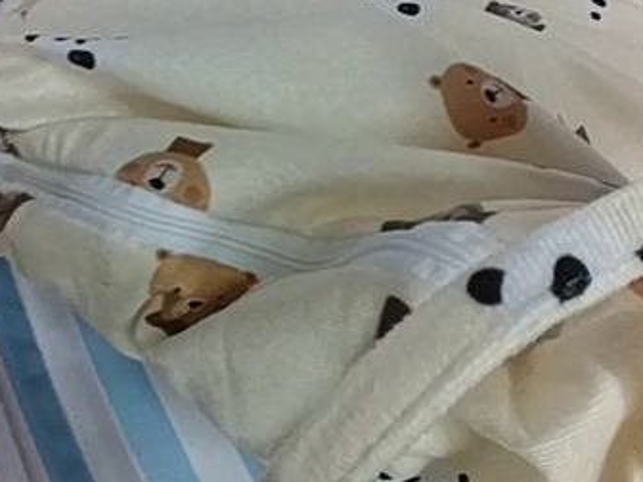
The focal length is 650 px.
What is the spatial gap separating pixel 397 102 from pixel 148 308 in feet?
0.302

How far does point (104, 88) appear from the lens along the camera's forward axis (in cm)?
17.9

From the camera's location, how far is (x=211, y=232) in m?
0.159

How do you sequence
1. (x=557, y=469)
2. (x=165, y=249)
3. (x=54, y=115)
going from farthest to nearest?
(x=54, y=115) > (x=165, y=249) > (x=557, y=469)

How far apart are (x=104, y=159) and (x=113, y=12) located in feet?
0.208

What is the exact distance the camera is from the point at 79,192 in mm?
166

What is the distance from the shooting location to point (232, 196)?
16.2cm

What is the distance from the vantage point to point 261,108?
0.185m

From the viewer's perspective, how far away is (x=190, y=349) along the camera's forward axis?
0.503ft

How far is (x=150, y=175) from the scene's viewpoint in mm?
163

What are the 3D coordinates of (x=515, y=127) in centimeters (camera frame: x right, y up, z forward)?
(5.6, 3.2, 18.1)

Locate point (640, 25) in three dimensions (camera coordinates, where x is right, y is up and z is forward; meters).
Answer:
(0.162, 0.106, 0.289)

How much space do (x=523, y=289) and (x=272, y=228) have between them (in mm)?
89

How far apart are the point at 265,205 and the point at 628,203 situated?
0.304 feet

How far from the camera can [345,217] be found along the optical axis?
0.169 m

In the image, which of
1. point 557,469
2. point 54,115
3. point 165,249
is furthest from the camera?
point 54,115

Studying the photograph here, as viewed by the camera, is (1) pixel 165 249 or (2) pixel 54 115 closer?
(1) pixel 165 249

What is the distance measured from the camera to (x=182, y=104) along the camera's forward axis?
18.1 centimetres

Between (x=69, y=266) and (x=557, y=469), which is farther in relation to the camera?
(x=69, y=266)

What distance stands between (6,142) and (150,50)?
0.052 metres

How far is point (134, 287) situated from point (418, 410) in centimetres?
9.8

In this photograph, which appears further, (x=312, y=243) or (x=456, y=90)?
(x=456, y=90)

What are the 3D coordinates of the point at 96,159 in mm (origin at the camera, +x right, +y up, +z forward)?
(-61, 22, 169)
